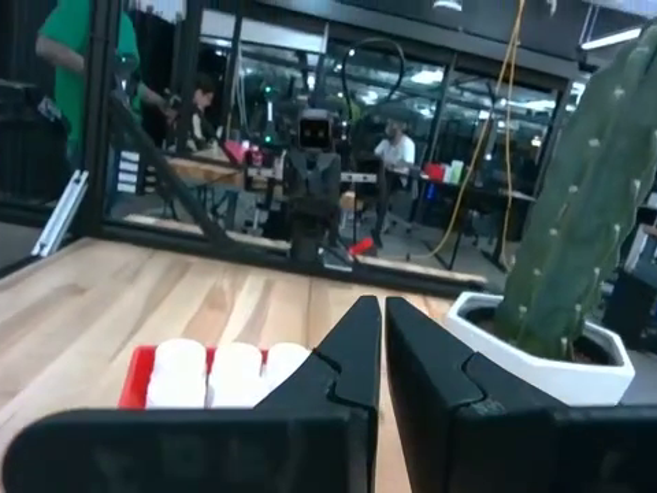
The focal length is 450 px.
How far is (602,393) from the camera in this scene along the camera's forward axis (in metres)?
0.282

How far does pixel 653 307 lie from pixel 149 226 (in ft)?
11.594

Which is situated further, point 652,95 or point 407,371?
point 652,95

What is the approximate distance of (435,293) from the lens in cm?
78.4

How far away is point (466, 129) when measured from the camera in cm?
402.4

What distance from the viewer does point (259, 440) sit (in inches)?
1.35

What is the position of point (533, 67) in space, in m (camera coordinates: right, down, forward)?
(1.904, -1.660, 4.027)

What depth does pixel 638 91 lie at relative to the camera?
0.272 metres

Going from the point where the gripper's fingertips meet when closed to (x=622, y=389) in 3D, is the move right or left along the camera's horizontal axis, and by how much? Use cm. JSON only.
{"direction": "right", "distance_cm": 17.8}

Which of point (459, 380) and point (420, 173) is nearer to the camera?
point (459, 380)

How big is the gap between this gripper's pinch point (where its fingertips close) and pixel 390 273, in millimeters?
704

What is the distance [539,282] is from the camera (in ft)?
1.012

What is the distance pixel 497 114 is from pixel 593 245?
13.666 feet

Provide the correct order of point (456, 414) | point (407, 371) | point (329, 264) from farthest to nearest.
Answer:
point (329, 264) → point (407, 371) → point (456, 414)

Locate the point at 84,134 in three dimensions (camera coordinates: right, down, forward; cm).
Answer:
(-37.6, -17.2, 70.2)

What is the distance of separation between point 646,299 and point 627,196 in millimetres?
3585

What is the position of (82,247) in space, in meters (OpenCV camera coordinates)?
(-0.375, 0.001, 0.697)

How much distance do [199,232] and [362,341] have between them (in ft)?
2.494

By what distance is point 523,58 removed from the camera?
13.160 ft

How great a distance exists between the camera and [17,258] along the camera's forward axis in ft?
2.027

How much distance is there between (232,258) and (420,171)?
3424 millimetres

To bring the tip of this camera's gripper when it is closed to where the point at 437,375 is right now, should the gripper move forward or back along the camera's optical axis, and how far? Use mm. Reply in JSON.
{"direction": "back", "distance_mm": 40}

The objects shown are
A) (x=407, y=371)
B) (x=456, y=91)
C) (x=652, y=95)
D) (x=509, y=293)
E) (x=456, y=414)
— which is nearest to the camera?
(x=456, y=414)

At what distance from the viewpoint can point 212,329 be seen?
53.0 cm

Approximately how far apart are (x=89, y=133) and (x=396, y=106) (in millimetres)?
3548

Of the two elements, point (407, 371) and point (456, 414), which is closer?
point (456, 414)

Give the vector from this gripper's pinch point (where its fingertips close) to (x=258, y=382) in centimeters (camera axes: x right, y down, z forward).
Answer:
(-6.5, 7.8, 20.8)
